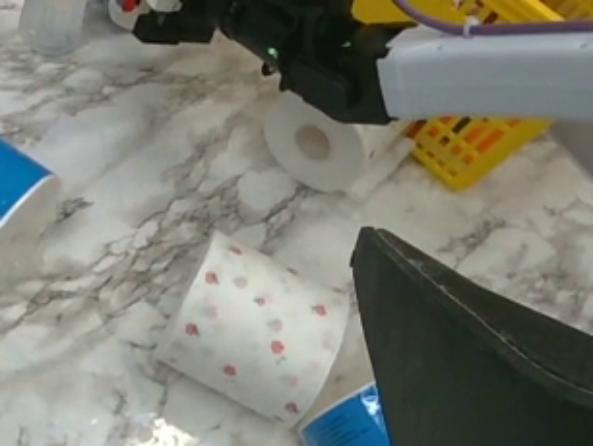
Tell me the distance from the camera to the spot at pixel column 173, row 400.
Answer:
Approximately 23.6 in
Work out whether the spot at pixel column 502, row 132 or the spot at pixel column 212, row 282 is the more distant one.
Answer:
The spot at pixel column 502, row 132
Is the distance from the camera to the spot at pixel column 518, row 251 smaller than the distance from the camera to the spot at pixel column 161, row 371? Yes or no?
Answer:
No
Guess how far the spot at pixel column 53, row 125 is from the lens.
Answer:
Approximately 27.1 in
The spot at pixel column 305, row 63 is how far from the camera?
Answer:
Approximately 22.9 in
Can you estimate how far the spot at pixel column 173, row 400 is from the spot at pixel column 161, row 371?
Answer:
Approximately 1.0 in
